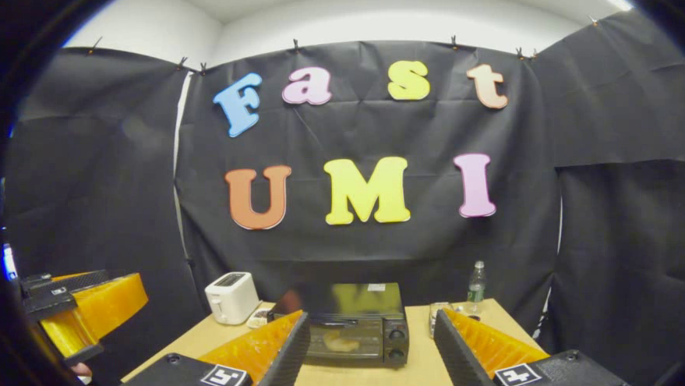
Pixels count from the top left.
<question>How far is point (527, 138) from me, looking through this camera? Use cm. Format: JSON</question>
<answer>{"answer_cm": 96.4}</answer>
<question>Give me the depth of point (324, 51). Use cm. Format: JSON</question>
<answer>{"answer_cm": 110.7}</answer>
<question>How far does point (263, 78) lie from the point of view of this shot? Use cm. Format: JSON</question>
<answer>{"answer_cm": 107.4}</answer>
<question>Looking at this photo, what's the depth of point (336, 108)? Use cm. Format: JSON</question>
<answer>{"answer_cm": 108.4}</answer>
